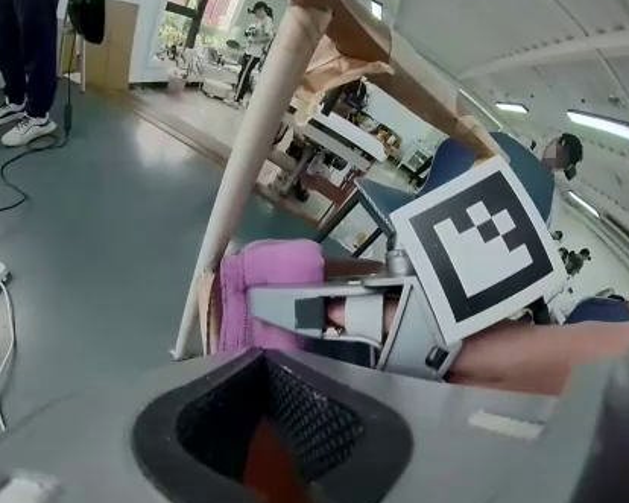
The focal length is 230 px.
[request] Need the camera-distance difference: point (333, 73) minus point (280, 90). (in m) Return JSON.
[reply] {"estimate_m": 0.039}
[request] Need the camera-distance difference: point (433, 131) minus point (154, 181). (in m) Return JSON.
[reply] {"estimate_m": 4.163}
[request] Need the camera-distance difference: point (111, 315) minus point (221, 312). (in m) Return JSON.
[reply] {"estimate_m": 0.210}
[request] I want to know how far point (111, 315) is from point (333, 73). (in m) Return JSON.
[reply] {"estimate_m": 0.642}
[request] Camera distance of point (309, 394), in m? Return JSON.
[reply] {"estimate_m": 0.073}
